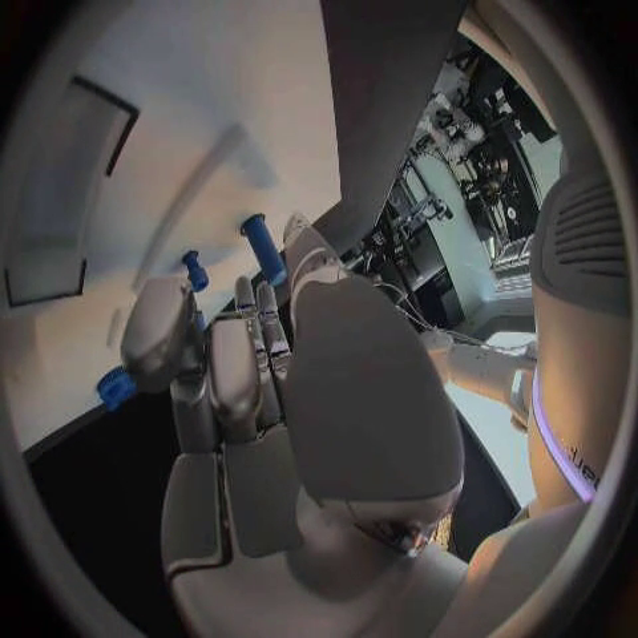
Along the viewing direction, how far away is pixel (x=257, y=142)? (Unit: cm) No need to be exact. Number only. Answer: 8
Please tell me whether pixel (x=181, y=250) or pixel (x=180, y=182) is farther from the camera. Answer: pixel (x=181, y=250)
What is the distance between the camera and pixel (x=273, y=140)? (Unit: cm) No need to be exact. Number only. Answer: 8
Can you tell how far pixel (x=282, y=148) is from the camera? (Unit: cm) No need to be exact. Number only. Answer: 9
What depth would a depth sensor at the camera report for pixel (x=263, y=126)? (Unit: cm) No need to be exact. Number only. Answer: 7
Tell me the distance from the camera to pixel (x=322, y=213). (Unit: cm) No need to be exact. Number only. Answer: 21
